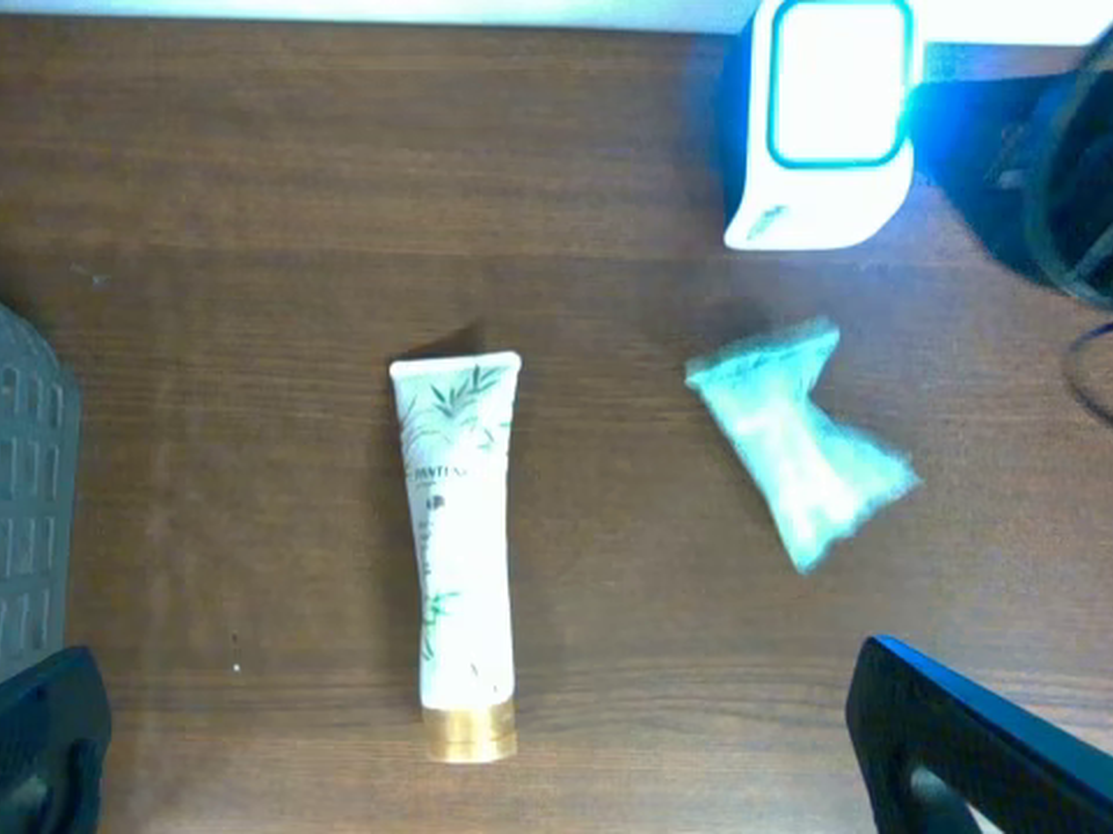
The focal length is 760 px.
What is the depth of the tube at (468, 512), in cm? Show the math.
Actual size ≈ 21.0 cm
Edges: (454, 359), (491, 760)
Size in the image = sqrt((491 - 454)^2 + (760 - 359)^2) = 403 px
Distance from the camera = focal length * actual size / size in the image = 760 * 21.0 / 403 = 39.6 cm
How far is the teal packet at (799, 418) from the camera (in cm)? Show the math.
Actual size ≈ 12.4 cm
Edges: (752, 338), (860, 522)
Size in the image = sqrt((860 - 752)^2 + (522 - 338)^2) = 213 px
Distance from the camera = focal length * actual size / size in the image = 760 * 12.4 / 213 = 44.2 cm
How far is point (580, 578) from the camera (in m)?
0.43
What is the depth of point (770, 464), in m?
0.43
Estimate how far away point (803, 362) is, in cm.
44.7
